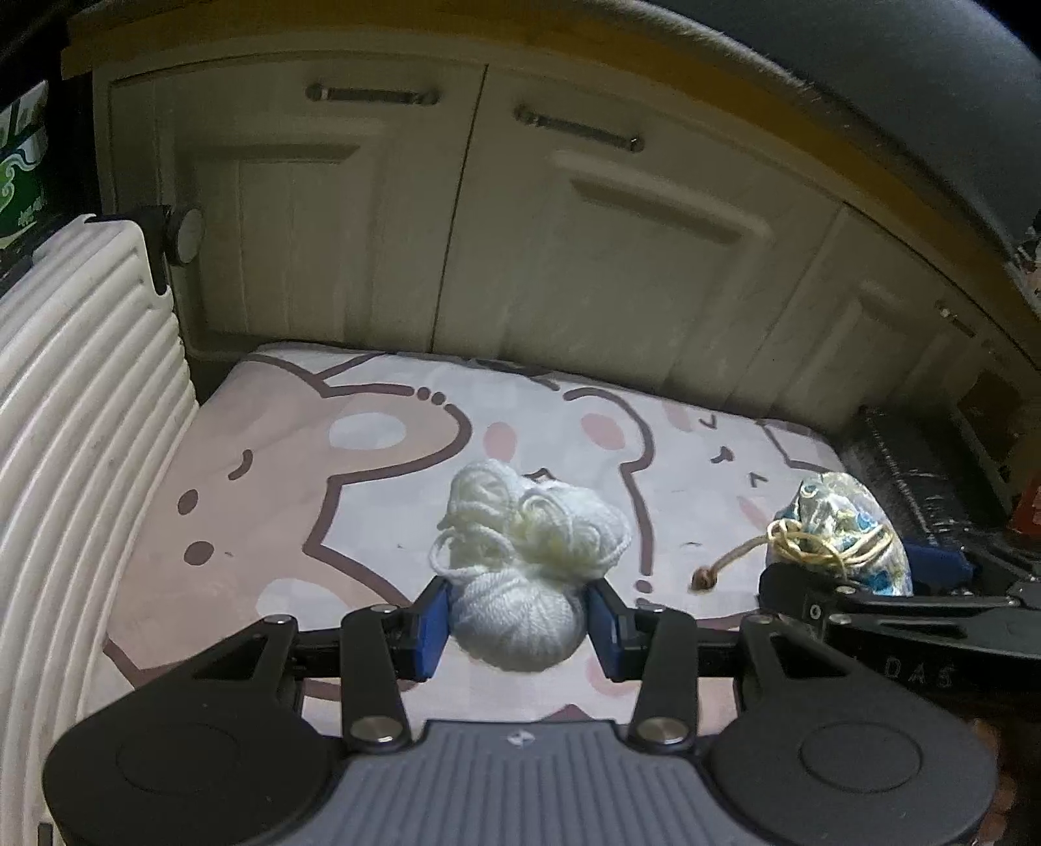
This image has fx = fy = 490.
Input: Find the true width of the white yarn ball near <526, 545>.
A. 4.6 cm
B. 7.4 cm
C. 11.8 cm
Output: A.
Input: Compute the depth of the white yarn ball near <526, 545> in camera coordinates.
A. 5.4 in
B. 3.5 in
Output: A.
